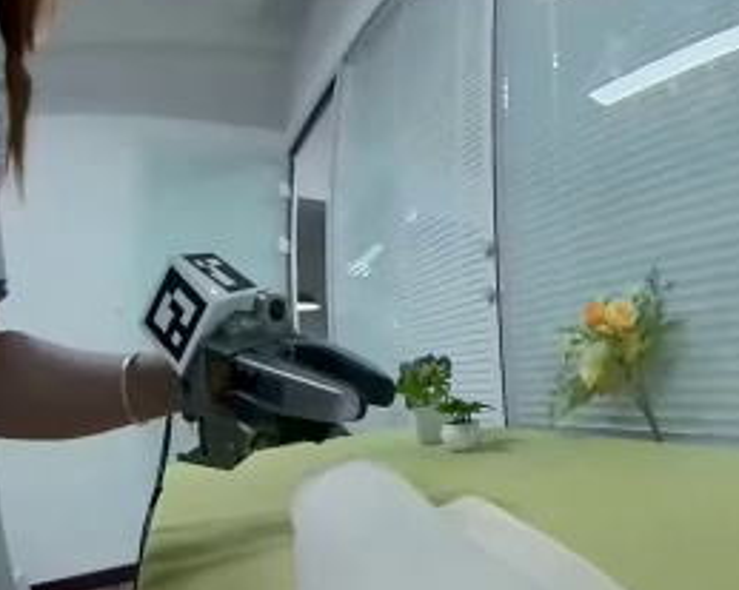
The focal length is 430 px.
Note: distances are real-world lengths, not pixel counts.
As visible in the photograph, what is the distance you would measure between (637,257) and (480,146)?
52.2 cm

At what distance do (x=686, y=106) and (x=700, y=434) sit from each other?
48.7 centimetres

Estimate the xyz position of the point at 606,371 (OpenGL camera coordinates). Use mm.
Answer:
(318, -98, -527)

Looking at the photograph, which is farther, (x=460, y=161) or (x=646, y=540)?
(x=460, y=161)

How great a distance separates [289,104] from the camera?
2.984 meters

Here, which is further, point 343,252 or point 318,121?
point 318,121

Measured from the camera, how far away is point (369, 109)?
1.705 metres

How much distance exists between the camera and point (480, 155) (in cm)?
98.1

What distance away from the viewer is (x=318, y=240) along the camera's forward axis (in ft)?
9.477

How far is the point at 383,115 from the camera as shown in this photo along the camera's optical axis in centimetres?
156.0

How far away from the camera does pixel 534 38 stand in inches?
33.63

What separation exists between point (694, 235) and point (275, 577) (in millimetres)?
608

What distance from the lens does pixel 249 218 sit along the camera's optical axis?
2791mm

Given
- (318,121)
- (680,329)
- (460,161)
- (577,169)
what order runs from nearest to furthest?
(680,329)
(577,169)
(460,161)
(318,121)

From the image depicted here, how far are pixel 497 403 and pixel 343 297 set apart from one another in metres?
1.015

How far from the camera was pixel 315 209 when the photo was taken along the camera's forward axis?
115.28 inches

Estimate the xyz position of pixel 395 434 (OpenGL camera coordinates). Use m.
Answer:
(0.041, -0.280, -0.879)
